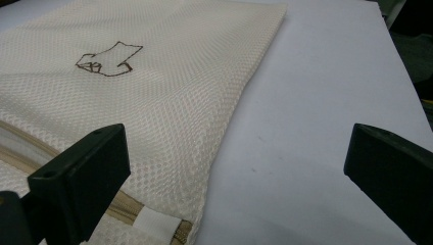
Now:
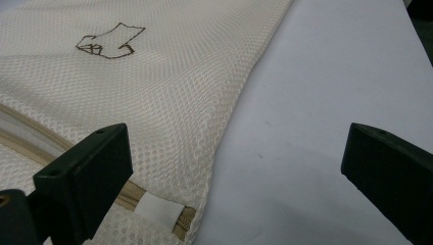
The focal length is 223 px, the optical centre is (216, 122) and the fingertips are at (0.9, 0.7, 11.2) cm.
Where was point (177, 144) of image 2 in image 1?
[174, 159]
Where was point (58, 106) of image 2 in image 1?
[59, 123]
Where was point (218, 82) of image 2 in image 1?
[212, 99]
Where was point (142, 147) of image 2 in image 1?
[140, 162]
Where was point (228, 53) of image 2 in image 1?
[222, 72]
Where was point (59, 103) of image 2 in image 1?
[60, 121]
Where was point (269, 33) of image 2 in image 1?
[260, 52]
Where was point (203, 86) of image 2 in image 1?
[199, 103]
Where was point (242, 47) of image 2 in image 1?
[235, 66]
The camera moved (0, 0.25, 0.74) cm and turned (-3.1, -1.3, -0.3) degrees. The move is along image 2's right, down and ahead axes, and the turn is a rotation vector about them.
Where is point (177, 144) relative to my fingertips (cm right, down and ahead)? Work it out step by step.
Match in image 1: (174, 159)
Lens distortion: small
Corrected for the turn = (174, 159) rotated by (3.1, 1.3, 0.3) degrees = (179, 146)
Parallax in x = 179 - 177 = 2 px, too small to triangulate
Depth ≈ 13.1 cm
Right of the camera = (x - centre x) * depth / focal length = (177 - 216) * 13.1 / 223 = -2.3 cm
Down from the camera = (y - centre y) * depth / focal length = (144 - 122) * 13.1 / 223 = 1.3 cm
Offset = (right, down, depth) - fingertips = (-2.3, 1.3, 13.1) - (0.9, 0.7, 11.2) = (-3.2, 0.6, 1.9) cm
Would closing now pinch that exact spot? no
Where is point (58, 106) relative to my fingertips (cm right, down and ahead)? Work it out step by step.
Match in image 1: (59, 123)
Lens distortion: small
Corrected for the turn = (59, 123) rotated by (3.1, 1.3, 0.3) degrees = (66, 110)
Parallax in x = 66 - 58 = 8 px, too small to triangulate
Depth ≈ 14.7 cm
Right of the camera = (x - centre x) * depth / focal length = (58 - 216) * 14.7 / 223 = -10.4 cm
Down from the camera = (y - centre y) * depth / focal length = (106 - 122) * 14.7 / 223 = -1.1 cm
Offset = (right, down, depth) - fingertips = (-10.4, -1.1, 14.7) - (0.9, 0.7, 11.2) = (-11.3, -1.8, 3.5) cm
Would closing now pinch that exact spot? no
